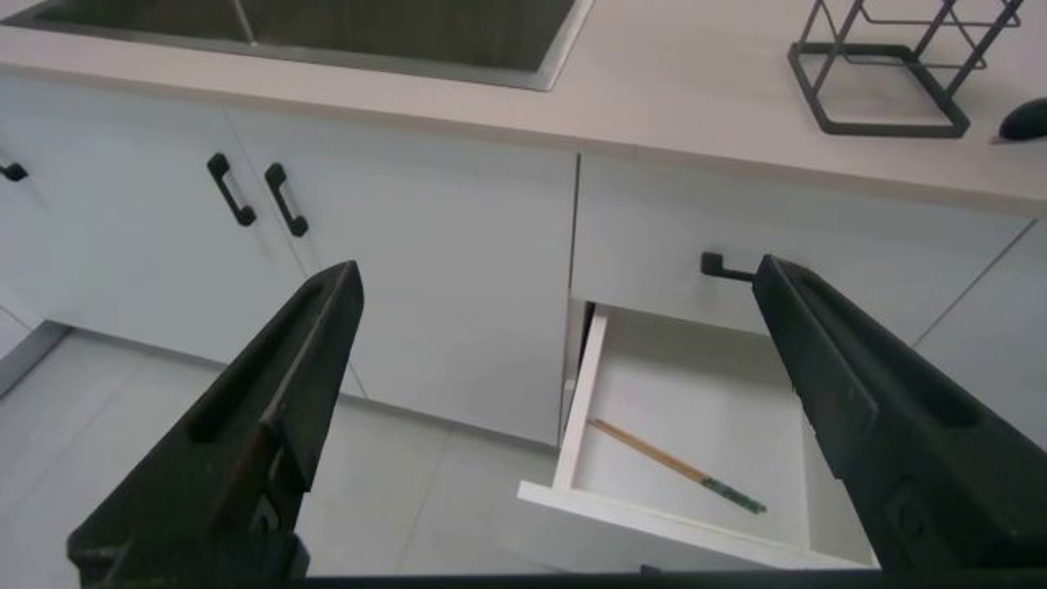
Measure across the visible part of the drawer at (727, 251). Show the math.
Real size ~ 37.6 cm
Endpoints: (576, 229), (966, 287)
Apparent size = sqrt((966 - 576)**2 + (287 - 229)**2) = 394 px
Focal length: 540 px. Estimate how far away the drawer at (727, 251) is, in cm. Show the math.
Distance from the camera = focal length * real size / apparent size = 540 * 37.6 / 394 = 51.5 cm
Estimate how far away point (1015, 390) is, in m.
0.58
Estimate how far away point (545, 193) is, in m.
0.54
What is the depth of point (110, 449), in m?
1.10
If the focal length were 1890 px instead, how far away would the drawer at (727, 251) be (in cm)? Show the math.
Distance from the camera = focal length * real size / apparent size = 1890 * 37.6 / 394 = 180.4 cm
